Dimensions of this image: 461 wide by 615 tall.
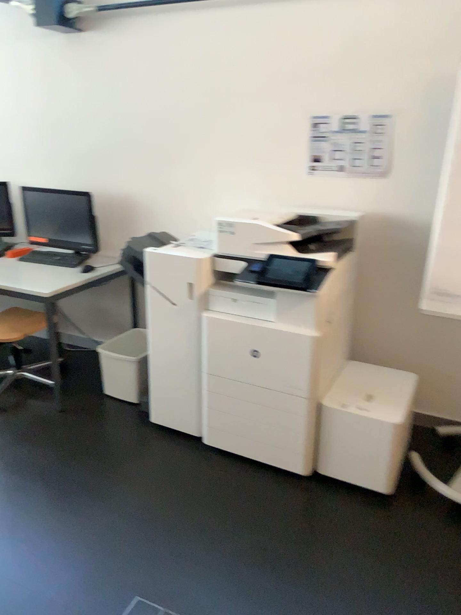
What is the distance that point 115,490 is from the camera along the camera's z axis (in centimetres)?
233

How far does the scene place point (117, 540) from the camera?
2.05 meters

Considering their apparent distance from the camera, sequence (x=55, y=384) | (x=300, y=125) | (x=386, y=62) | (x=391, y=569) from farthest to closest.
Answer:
(x=55, y=384) → (x=300, y=125) → (x=386, y=62) → (x=391, y=569)

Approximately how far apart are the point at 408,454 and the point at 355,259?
985mm

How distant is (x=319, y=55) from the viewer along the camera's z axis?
2.55 m

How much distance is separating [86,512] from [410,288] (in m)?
1.91

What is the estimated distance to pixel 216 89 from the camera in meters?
2.85

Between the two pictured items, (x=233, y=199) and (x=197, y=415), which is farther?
(x=233, y=199)

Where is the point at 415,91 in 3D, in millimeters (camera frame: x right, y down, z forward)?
(876, -987, 2400)

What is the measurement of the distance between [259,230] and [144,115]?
131 cm

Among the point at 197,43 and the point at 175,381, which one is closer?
the point at 175,381

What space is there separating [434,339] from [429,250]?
483 millimetres

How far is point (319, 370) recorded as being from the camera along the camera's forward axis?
2.17 meters

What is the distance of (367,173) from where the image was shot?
2607 millimetres

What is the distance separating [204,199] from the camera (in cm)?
308

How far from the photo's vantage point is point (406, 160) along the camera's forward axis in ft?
8.22

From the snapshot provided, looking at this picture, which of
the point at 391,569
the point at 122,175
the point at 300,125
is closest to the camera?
the point at 391,569

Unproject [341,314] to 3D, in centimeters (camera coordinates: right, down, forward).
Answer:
(49, 6, 223)

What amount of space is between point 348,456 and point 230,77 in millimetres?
2062

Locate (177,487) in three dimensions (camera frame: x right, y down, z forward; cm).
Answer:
(-24, 87, 236)

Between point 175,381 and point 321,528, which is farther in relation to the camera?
point 175,381

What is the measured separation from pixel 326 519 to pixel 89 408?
153 centimetres

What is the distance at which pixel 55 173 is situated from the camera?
358cm
